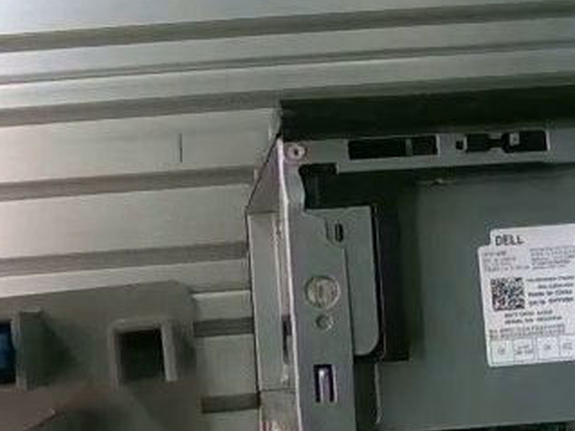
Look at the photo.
The scene depth at point x=476, y=44 is 16.2 inches.
The scene depth at point x=357, y=282 is 8.3 inches.
The scene depth at point x=471, y=354 is 8.8 inches.
